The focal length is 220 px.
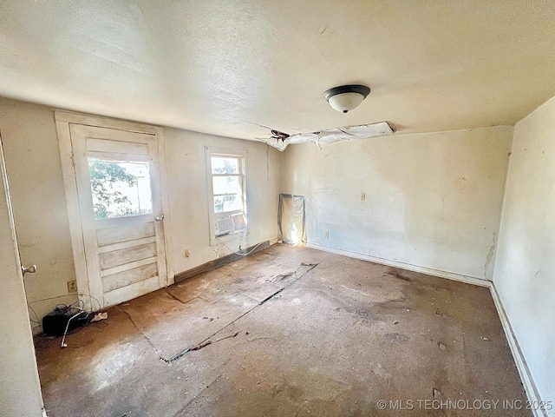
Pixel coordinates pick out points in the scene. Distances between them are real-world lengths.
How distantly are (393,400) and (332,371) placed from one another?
43cm

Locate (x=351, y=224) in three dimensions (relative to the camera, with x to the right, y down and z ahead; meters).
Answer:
(1.39, 0.30, 4.22)

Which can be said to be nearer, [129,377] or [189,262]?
[129,377]

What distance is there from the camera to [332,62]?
1.28 meters

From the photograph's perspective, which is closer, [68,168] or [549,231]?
[549,231]

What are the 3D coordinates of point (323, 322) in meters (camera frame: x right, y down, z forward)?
(0.49, 1.21, 2.38)

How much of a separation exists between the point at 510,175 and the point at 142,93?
402cm

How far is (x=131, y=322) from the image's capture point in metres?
2.38

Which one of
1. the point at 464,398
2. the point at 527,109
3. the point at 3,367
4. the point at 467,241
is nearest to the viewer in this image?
the point at 3,367

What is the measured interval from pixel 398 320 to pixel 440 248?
1645 mm

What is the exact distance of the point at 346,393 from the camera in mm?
1603

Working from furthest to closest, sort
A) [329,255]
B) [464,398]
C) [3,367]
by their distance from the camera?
[329,255] → [464,398] → [3,367]

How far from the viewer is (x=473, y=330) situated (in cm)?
224

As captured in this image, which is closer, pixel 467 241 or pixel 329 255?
pixel 467 241

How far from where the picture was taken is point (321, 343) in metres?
2.09

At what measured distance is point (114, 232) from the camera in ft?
8.63

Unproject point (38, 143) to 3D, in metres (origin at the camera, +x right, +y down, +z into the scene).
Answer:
(-2.24, -0.61, 2.11)

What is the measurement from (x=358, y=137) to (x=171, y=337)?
3.65 m

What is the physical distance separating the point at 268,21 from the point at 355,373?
2317 millimetres

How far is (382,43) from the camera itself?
1.08m

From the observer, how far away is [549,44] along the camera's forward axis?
105 centimetres

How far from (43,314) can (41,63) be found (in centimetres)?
229

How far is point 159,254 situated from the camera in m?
3.05
